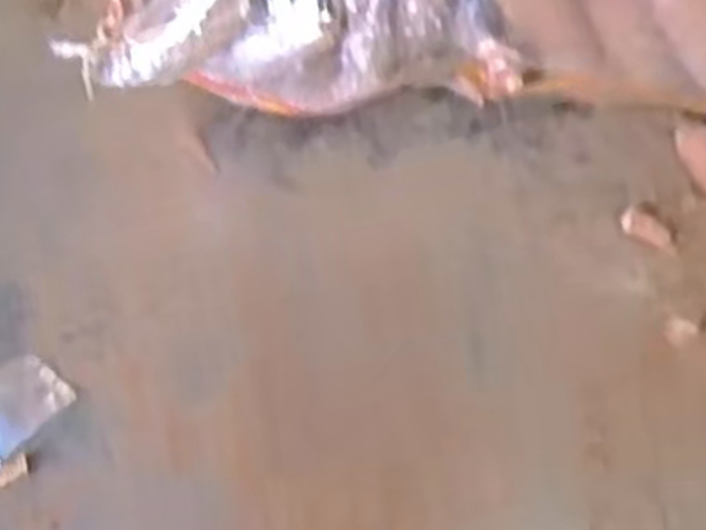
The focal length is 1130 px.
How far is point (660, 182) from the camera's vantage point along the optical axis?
28.58 inches

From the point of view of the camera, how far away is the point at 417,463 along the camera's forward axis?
612 mm

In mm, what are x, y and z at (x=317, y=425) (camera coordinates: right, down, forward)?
(-20, 85, 606)

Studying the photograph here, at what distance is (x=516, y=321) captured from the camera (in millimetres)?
663

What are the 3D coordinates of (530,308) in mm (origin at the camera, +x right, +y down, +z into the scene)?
(92, 26, 668)

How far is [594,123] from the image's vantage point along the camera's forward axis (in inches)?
29.09

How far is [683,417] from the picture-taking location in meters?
0.661

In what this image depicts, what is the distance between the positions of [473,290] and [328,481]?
0.459 feet

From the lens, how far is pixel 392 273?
654 millimetres

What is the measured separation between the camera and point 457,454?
621 millimetres

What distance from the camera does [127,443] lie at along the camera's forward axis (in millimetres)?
574

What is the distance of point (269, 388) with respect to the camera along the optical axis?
2.005 feet

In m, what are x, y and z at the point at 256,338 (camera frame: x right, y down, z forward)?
(-0.053, 0.040, 0.621)
